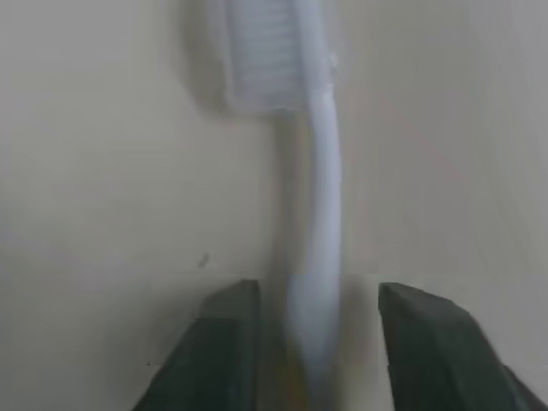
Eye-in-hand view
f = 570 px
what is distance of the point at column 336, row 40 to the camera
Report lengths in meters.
0.107 m
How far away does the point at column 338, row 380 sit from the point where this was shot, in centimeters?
9.5 cm
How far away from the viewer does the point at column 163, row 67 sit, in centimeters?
10.7 cm
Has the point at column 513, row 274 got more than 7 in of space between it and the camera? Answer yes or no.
No
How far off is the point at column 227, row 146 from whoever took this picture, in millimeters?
108 mm
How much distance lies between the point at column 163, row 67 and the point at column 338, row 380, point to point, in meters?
0.065 m
